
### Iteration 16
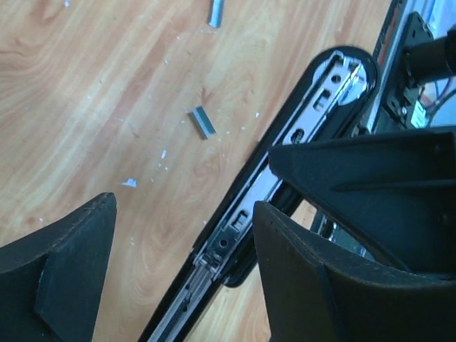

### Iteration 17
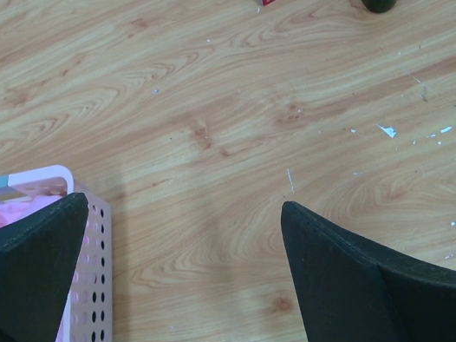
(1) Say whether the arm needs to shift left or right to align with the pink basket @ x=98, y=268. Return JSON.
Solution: {"value": "left"}
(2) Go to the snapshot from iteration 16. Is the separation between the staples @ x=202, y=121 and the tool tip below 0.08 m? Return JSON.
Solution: {"value": false}
